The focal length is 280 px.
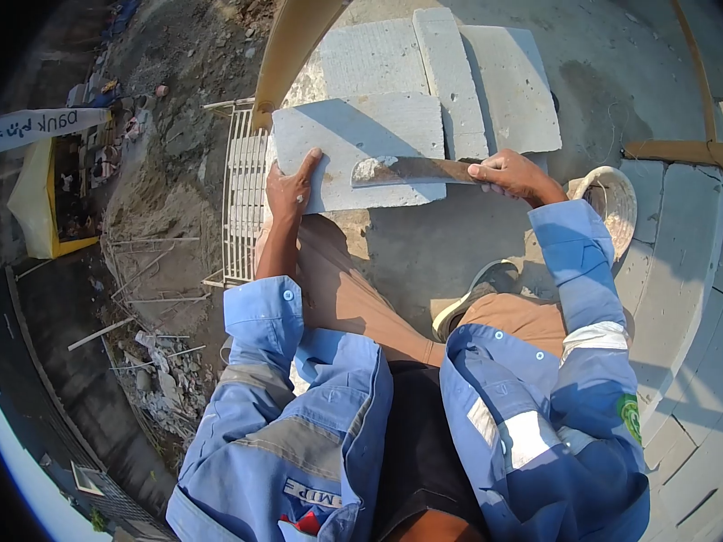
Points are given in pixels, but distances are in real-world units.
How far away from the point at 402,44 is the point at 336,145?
0.27 m

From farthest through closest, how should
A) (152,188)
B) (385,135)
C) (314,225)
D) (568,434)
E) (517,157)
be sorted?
(152,188)
(314,225)
(385,135)
(517,157)
(568,434)

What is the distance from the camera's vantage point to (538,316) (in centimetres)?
43.7

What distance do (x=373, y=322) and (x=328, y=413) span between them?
25.1cm

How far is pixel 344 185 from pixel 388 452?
0.40 meters

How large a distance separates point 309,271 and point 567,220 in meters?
0.42

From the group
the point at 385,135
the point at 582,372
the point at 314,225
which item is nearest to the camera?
the point at 582,372

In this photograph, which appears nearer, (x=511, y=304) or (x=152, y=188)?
(x=511, y=304)

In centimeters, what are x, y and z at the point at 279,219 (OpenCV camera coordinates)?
(-13.0, -8.2, 42.3)

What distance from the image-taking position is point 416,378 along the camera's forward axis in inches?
14.47

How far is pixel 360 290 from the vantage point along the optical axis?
19.78 inches

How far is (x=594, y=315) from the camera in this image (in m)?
0.25

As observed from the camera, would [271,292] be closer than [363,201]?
Yes

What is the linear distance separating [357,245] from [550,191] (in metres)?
0.48

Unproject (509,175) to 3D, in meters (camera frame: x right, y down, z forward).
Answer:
(0.221, -0.147, 0.362)

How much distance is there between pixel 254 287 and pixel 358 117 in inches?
12.44

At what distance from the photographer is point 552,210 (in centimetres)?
32.0

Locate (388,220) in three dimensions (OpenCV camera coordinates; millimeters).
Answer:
(66, -125, 677)

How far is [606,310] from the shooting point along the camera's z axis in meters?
0.24

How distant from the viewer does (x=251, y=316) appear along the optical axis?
36.5 centimetres

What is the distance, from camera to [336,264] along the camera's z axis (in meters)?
0.51

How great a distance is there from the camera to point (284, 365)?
363 millimetres

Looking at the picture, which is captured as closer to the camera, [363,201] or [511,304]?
[363,201]
